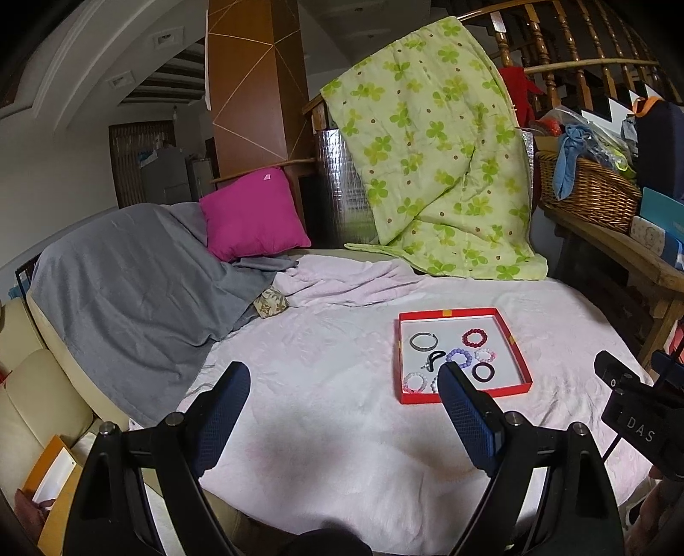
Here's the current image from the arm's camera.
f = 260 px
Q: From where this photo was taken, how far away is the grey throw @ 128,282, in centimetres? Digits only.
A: 56.5
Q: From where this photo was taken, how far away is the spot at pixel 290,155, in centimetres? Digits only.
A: 98.5
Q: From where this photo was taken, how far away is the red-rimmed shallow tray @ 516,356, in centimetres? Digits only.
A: 46.8
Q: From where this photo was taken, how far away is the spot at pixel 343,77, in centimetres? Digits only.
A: 92.7
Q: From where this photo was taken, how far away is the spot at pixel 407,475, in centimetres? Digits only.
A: 32.1
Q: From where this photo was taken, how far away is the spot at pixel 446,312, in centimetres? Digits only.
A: 63.4
